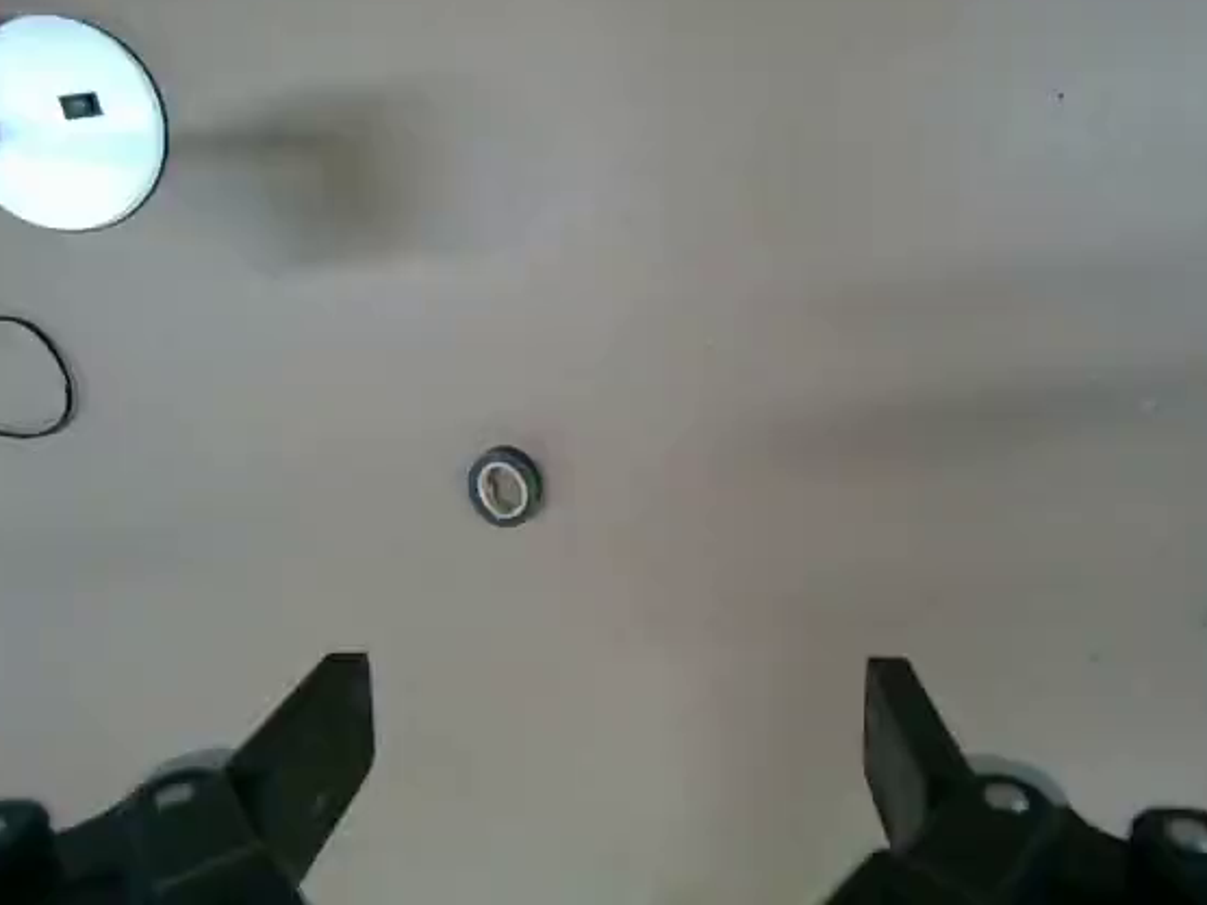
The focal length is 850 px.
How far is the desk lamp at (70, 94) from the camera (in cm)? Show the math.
Actual size ≈ 13.9 cm
Edges: (70, 18), (70, 231)
Size in the image = 231 - 18 = 213 px
Depth = focal length · actual size / size in the image = 850 · 13.9 / 213 = 55.5 cm
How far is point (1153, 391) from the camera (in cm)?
58.6
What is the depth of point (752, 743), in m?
0.643
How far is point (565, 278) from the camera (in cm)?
58.3
